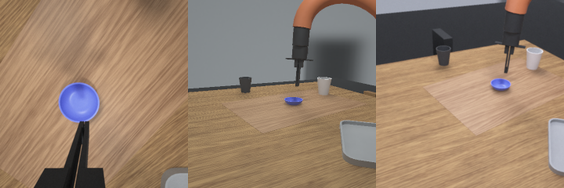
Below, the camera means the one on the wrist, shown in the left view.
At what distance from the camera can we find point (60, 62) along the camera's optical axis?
224 mm

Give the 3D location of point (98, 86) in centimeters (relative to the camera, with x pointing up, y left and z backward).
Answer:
(1.6, -1.1, -23.0)

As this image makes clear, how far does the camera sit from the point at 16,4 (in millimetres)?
211

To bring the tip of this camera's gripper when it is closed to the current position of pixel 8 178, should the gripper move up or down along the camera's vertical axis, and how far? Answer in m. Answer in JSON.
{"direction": "down", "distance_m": 0.174}

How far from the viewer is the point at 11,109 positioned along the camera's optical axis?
0.788 ft

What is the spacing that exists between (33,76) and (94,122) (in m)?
0.177

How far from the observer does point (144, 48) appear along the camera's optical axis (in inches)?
8.54

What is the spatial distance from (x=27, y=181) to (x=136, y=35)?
449mm

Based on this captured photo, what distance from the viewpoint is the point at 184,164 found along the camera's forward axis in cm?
25.2

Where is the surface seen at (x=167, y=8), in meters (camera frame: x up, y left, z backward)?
(0.176, -0.151, -0.206)

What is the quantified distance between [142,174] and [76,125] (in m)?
0.216

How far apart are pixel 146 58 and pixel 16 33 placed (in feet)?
0.949

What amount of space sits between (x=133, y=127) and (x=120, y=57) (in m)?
0.167

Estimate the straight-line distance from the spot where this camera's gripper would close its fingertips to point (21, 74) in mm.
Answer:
197

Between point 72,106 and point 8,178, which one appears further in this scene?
point 8,178

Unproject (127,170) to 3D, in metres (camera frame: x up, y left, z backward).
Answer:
(-0.197, -0.088, -0.257)

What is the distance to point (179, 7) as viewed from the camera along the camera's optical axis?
205 mm

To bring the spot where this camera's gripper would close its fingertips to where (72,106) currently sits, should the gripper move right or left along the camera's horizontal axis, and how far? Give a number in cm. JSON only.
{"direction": "left", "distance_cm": 3.6}

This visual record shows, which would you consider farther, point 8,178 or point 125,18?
point 8,178

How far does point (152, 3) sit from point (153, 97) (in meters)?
0.196

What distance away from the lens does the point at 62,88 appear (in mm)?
232

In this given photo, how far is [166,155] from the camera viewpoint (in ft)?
0.820

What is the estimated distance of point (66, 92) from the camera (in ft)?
0.712

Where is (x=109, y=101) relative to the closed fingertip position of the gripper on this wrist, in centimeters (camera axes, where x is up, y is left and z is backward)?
(3.2, -4.9, -8.8)
